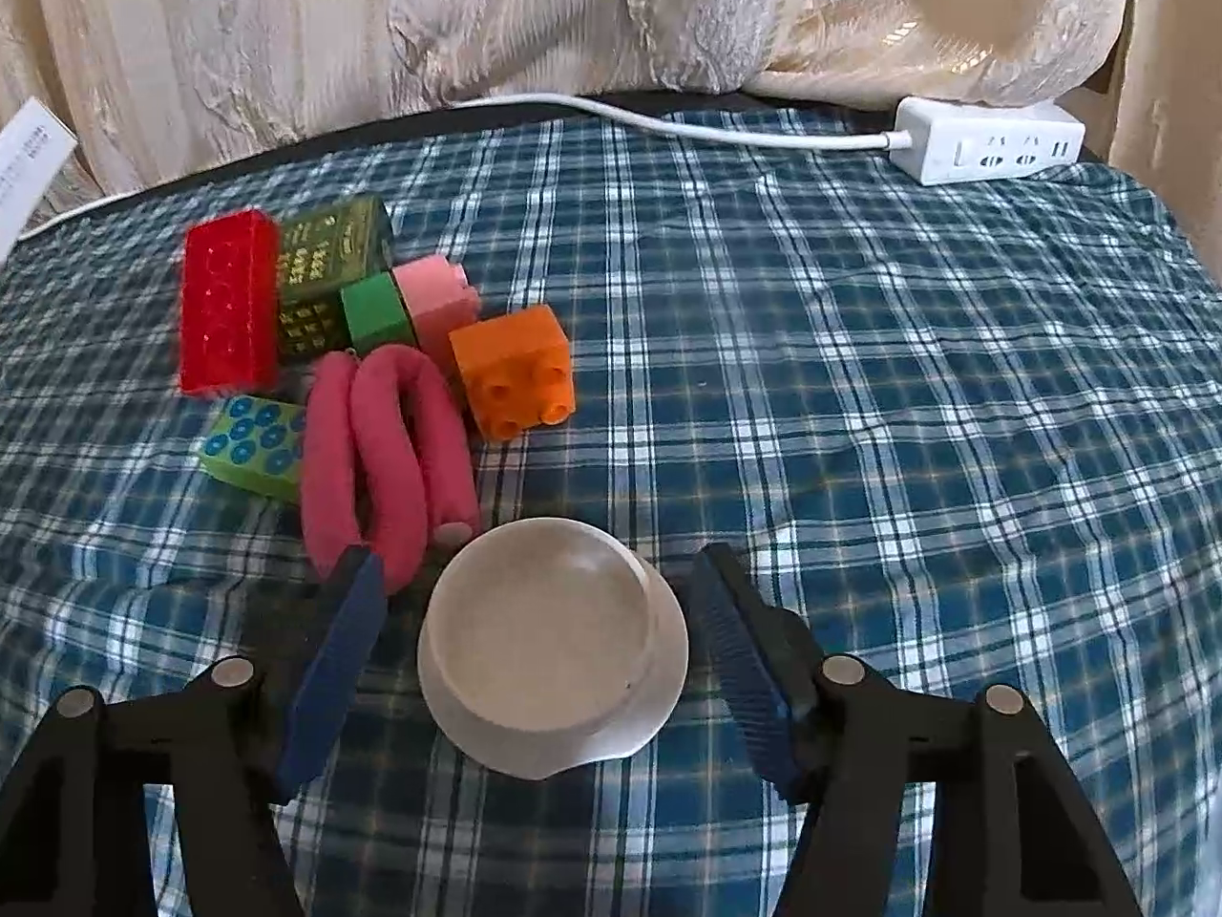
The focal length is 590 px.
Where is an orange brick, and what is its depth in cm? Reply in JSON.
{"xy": [515, 359], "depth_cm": 16.4}
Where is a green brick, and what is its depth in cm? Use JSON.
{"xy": [254, 445], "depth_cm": 17.6}
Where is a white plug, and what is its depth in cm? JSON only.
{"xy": [959, 143], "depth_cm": 24.8}
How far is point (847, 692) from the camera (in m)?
0.068
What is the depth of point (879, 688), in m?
0.067
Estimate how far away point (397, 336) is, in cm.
18.3
